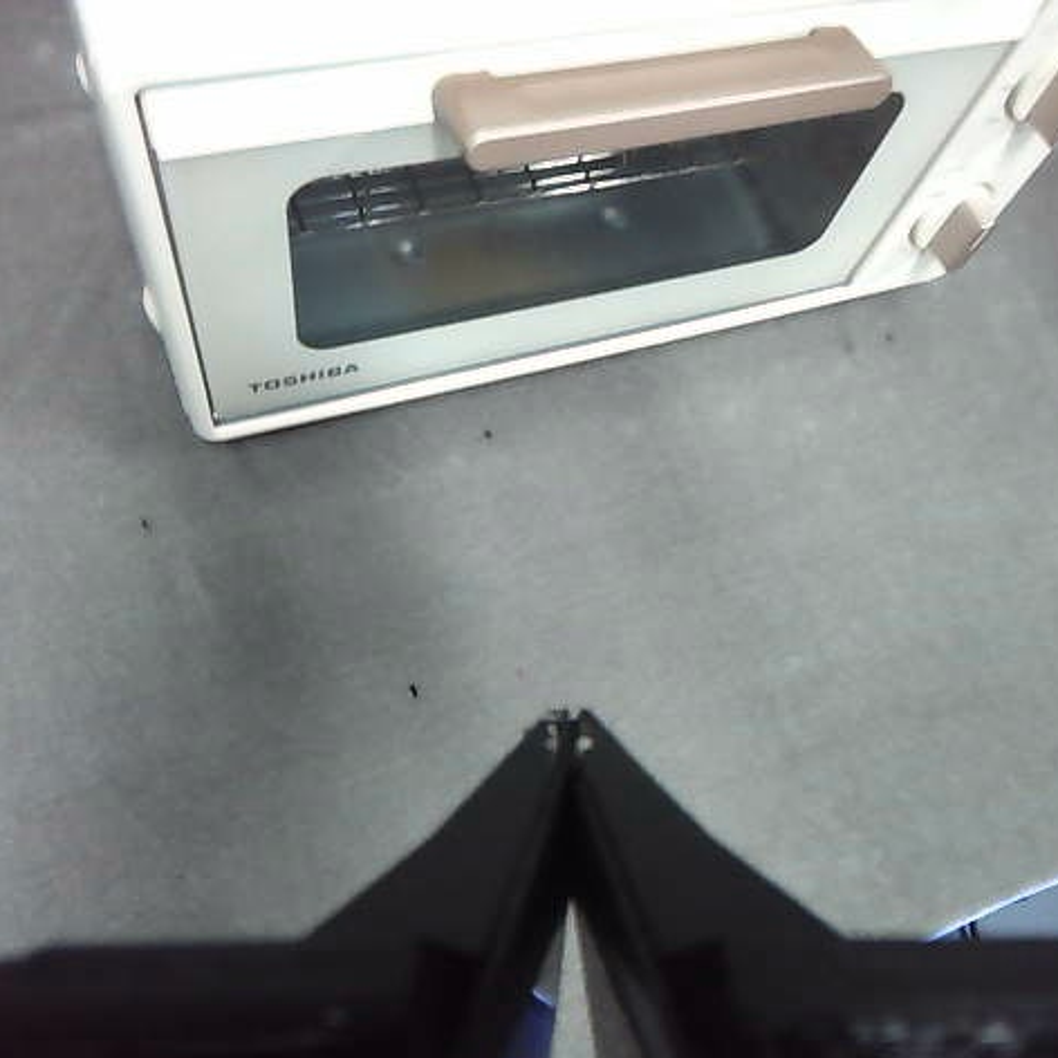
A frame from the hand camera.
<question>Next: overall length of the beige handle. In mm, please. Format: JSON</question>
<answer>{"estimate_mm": 128}</answer>
